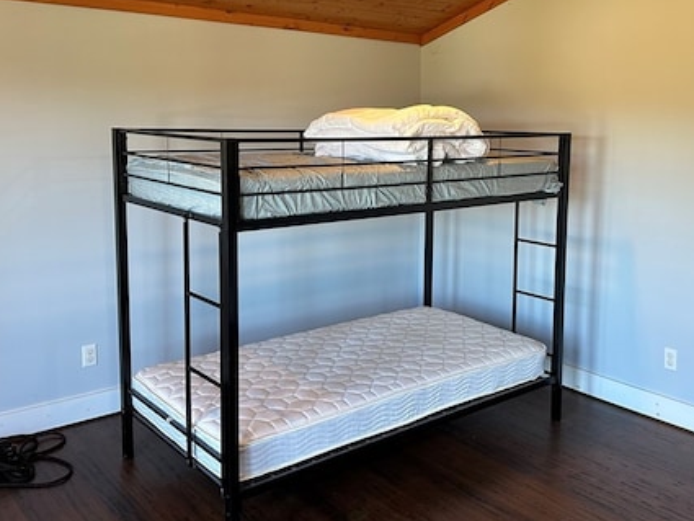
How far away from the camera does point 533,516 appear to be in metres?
2.86

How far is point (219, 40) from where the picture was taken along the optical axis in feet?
12.4

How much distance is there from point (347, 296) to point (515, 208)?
1.20m

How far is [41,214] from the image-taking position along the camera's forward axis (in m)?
3.43

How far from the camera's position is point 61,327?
3.59 metres

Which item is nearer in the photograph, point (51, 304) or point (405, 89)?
point (51, 304)

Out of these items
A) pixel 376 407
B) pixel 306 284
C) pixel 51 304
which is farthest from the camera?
pixel 306 284

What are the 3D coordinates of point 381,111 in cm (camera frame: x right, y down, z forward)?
(16, -67, 314)

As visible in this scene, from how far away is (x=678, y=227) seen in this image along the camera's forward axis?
3.45m

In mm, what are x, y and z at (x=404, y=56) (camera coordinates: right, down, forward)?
(384, -1369, 4643)

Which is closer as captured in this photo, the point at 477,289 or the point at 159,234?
the point at 159,234

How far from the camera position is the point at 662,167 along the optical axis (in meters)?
3.46

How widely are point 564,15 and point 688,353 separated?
1929 millimetres

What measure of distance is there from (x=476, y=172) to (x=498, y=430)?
1.38 metres

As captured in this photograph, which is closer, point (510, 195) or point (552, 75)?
point (510, 195)

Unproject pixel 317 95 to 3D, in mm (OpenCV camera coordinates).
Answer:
(-175, -999, 4244)

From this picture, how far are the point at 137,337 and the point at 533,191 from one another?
7.09 feet

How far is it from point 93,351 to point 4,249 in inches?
26.8

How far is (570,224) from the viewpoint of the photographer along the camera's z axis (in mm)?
3987

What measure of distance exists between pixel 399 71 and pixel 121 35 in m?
1.85

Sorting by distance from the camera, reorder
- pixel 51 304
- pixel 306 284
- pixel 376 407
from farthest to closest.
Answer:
pixel 306 284
pixel 51 304
pixel 376 407

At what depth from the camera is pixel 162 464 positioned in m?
3.31

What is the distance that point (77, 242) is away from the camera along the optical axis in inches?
140
